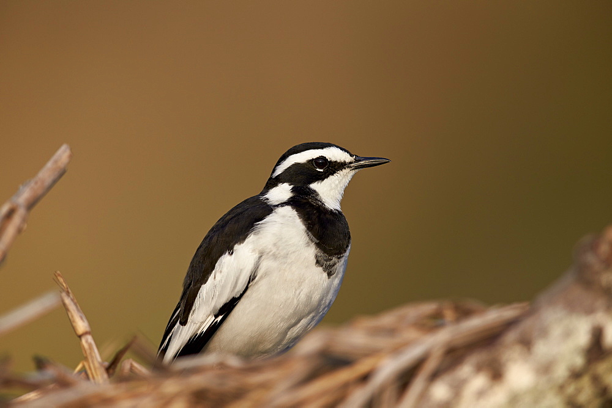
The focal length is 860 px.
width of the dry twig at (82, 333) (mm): 6
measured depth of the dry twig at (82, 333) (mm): 348
